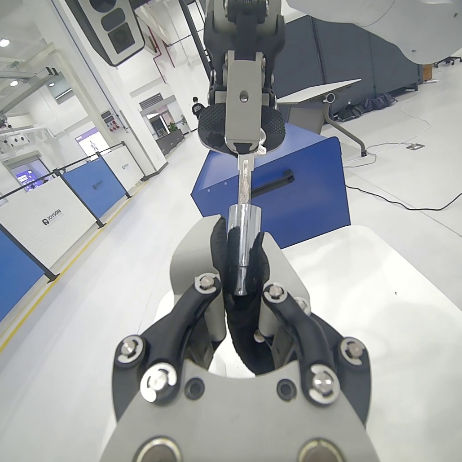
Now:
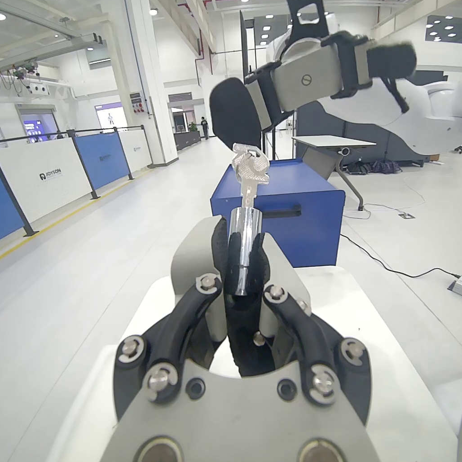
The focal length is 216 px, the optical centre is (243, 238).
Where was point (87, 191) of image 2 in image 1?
[92, 222]
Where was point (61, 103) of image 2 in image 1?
[43, 147]
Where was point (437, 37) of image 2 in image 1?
out of view
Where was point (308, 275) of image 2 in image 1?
[323, 244]
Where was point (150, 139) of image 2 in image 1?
[134, 152]
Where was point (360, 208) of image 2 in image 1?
[364, 153]
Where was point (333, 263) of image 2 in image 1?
[348, 222]
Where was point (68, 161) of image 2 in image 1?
[64, 200]
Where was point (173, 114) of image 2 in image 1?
[150, 120]
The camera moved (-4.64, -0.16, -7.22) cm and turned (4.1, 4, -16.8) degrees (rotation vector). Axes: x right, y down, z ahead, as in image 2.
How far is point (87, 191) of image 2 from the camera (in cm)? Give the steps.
In image 1: (92, 222)
Lens distortion: small
Corrected for the turn = (92, 222) rotated by (-4.1, -4, 16.8) degrees = (80, 190)
Disparity in x = 80 - 87 = -7 px, too small to triangulate
Depth by eye ≈ 370.4 cm
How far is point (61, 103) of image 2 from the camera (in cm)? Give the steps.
In image 1: (43, 147)
Lens distortion: too large to triangulate
Depth by eye ≈ 532.7 cm
